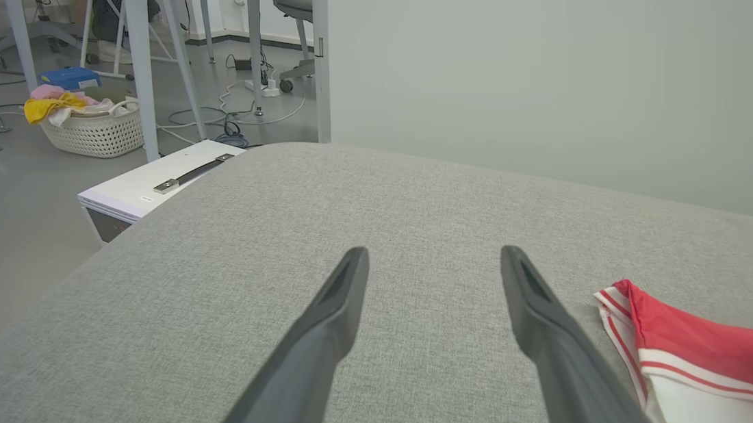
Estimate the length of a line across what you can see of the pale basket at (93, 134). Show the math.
Actual span ≈ 13.4 cm
Edges: (89, 115), (99, 157)
Span in the image = sqrt((99 - 89)^2 + (157 - 115)^2) = 43 px
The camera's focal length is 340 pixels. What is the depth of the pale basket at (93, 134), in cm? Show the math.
Depth = focal length * actual span / span in the image = 340 * 13.4 / 43 = 106.0 cm
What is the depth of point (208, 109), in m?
1.56
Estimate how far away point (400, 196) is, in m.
0.38
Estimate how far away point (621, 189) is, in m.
0.70
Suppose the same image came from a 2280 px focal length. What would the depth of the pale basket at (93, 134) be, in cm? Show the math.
Depth = focal length * actual span / span in the image = 2280 * 13.4 / 43 = 710.5 cm
